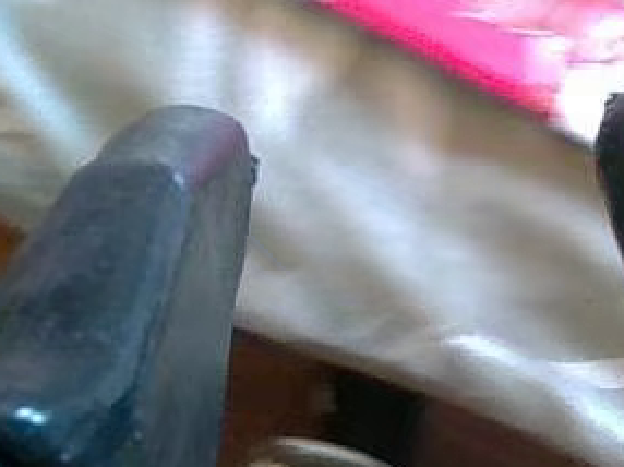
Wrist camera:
(1) Distance from camera to point (228, 70) minus distance to point (616, 166): what is it? Round it. Tell me briefly.
Solution: Point (228, 70) is farther from the camera than point (616, 166) by 15 cm.
(2) Has point (330, 149) got more than 35 cm of space between it and the camera?
Solution: no
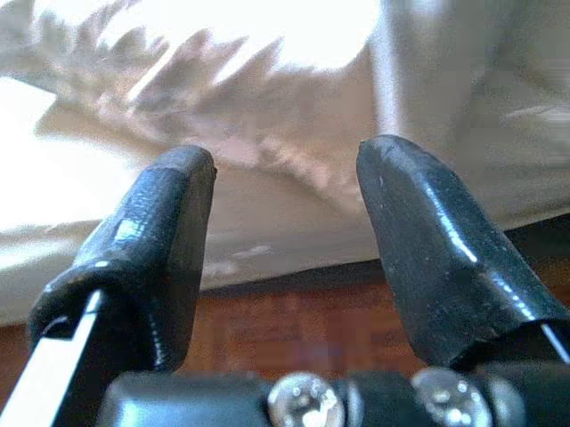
(3) Has point (378, 28) got more than 8 cm of space between it and the camera?
Solution: yes
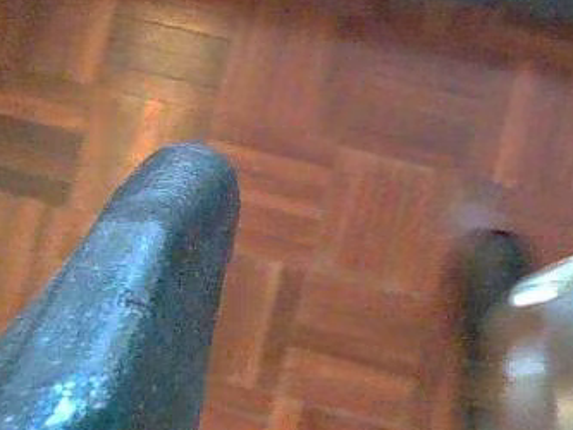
(4) Has point (443, 81) got more than 50 cm of space between it and the camera?
Solution: yes
